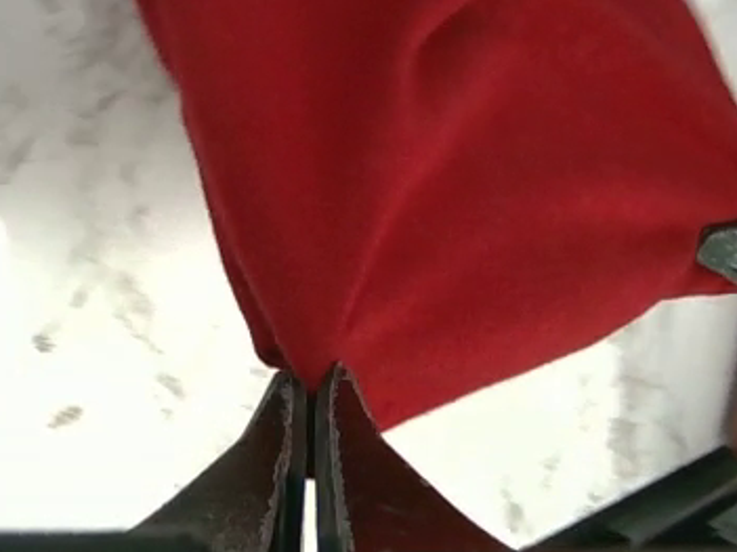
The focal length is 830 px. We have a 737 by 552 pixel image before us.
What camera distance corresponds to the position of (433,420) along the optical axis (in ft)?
1.189

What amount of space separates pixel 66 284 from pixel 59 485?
0.064 m

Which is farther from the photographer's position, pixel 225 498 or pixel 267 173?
pixel 267 173

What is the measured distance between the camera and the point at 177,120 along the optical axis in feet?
0.785

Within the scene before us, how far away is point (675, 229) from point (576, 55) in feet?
0.235

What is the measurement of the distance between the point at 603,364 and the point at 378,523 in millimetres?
394

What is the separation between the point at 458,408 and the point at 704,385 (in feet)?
0.824

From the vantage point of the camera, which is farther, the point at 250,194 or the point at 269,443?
the point at 250,194

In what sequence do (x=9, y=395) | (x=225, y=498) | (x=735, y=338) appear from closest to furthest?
(x=225, y=498) → (x=9, y=395) → (x=735, y=338)

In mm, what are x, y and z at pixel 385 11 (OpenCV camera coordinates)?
(4, -70, 218)

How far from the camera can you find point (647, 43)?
0.895ft

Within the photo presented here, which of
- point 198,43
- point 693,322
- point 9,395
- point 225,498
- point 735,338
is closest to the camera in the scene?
point 225,498

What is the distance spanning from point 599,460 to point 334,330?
0.365 m

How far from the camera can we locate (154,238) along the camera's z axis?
24.4cm

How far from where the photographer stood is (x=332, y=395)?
124mm

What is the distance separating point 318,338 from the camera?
0.153 meters

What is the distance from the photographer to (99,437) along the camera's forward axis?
24.9 centimetres

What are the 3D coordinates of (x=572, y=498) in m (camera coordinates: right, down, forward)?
(0.114, 0.126, 0.468)

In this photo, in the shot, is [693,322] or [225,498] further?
[693,322]

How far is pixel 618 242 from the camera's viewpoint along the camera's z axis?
0.874ft

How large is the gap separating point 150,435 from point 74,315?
5.1 cm

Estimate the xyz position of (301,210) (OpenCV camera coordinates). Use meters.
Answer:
(-0.014, -0.014, 0.174)

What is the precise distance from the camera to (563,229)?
242mm
